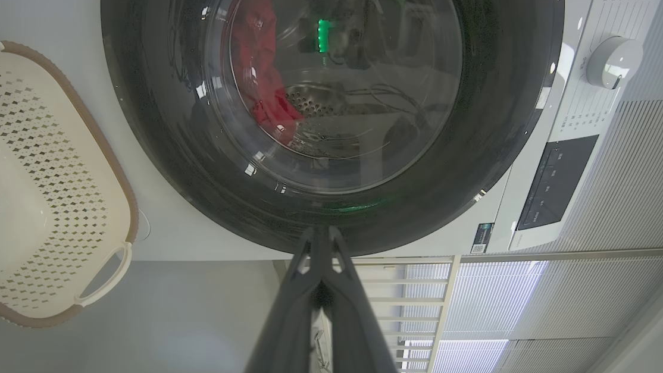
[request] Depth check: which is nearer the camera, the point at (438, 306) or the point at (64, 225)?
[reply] the point at (64, 225)
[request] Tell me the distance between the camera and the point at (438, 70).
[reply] approximately 33.9 cm
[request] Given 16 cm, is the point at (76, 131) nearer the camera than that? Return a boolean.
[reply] false
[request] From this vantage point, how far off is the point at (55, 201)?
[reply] approximately 41.9 cm
